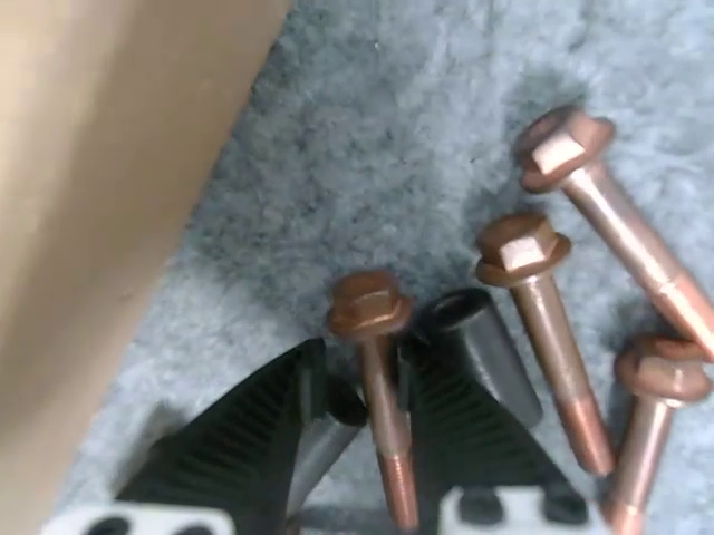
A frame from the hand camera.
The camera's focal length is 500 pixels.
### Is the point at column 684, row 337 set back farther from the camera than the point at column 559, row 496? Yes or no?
yes

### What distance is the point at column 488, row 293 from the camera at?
The depth of the point at column 488, row 293 is 5 inches.

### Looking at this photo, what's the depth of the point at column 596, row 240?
Looking through the camera, the point at column 596, row 240 is about 5 inches away.

